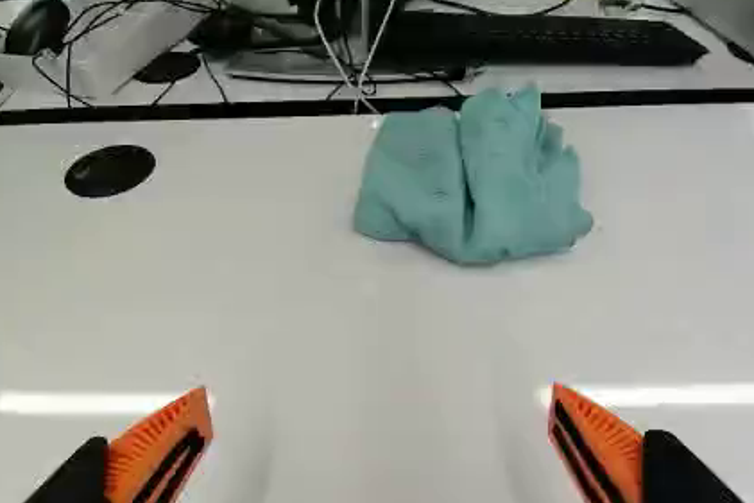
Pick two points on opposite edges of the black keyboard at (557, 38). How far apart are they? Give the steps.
Physical size ≈ 41.1 cm
Edge pixels: (384, 38), (690, 38)
Size in the image = 690 - 384 = 306 px
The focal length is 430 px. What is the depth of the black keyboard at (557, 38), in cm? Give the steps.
Depth = focal length * physical size / size in the image = 430 * 41.1 / 306 = 57.8 cm
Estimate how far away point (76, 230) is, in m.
0.391
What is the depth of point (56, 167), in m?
0.449
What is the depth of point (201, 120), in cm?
50.6
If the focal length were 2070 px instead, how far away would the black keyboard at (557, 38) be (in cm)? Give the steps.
Depth = focal length * physical size / size in the image = 2070 * 41.1 / 306 = 278.0 cm
